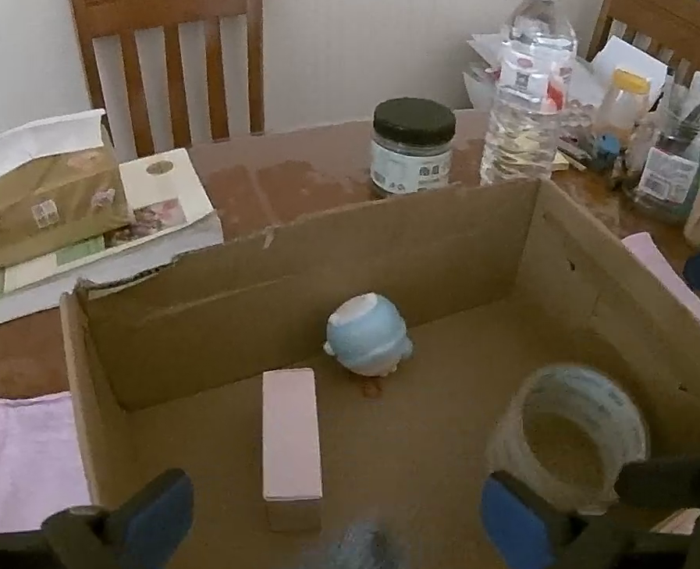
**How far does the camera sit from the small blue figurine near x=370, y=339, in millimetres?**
Approx. 329 mm.

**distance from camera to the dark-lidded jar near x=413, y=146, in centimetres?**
Approx. 47.3 cm.

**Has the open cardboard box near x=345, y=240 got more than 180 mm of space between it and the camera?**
Yes.

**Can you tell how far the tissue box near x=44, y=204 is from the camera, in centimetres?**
Approx. 39.5 cm.

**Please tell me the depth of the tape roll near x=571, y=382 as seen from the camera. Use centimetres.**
Approx. 31.6 cm.

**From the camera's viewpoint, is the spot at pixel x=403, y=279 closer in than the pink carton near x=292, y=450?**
No.

